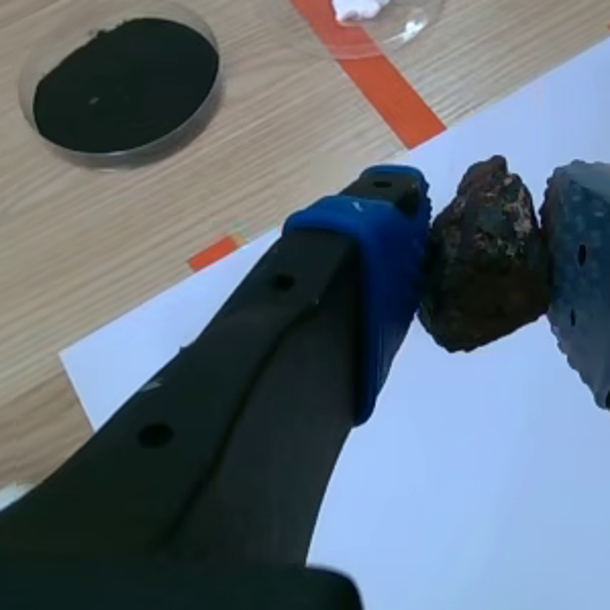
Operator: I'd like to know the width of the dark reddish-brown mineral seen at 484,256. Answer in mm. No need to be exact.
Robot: 21
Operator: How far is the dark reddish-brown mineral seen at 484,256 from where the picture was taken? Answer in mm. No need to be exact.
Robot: 131
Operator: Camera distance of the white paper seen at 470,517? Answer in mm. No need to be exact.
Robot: 268
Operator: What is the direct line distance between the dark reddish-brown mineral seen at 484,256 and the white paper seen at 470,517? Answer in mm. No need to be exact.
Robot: 167
